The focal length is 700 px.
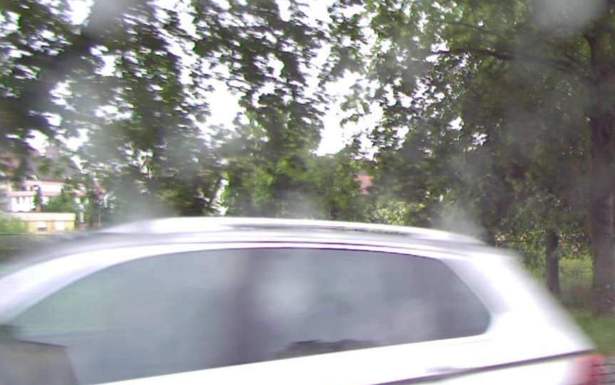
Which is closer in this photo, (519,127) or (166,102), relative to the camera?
(519,127)

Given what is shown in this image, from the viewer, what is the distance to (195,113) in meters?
11.2

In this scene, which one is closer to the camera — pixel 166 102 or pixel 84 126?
pixel 166 102

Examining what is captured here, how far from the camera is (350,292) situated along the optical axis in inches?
107

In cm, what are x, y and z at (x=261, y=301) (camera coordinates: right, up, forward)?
(-18, -43, 289)

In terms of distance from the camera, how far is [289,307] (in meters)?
2.79

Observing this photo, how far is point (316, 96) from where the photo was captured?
12.7m

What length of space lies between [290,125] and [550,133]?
407cm

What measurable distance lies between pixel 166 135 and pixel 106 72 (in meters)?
1.38

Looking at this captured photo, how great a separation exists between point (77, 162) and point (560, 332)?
1113 centimetres

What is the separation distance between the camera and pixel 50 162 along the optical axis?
1433cm

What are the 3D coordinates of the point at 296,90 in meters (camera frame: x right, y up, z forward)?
(-0.14, 1.70, 12.73)

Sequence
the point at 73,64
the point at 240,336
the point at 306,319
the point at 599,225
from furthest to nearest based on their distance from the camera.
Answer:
1. the point at 599,225
2. the point at 73,64
3. the point at 240,336
4. the point at 306,319

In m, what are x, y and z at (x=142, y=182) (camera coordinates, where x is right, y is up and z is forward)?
(-2.44, 0.12, 11.31)

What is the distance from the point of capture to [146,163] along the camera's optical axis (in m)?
13.4

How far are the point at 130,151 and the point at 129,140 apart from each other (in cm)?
106

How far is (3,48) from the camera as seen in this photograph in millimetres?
8532

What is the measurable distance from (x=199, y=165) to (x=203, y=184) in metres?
0.36

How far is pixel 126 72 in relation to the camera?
1260 centimetres

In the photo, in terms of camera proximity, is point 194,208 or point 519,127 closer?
point 519,127

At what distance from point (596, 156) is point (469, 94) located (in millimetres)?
3013

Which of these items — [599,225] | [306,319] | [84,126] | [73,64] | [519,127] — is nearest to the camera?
[306,319]

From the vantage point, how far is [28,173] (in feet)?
39.0
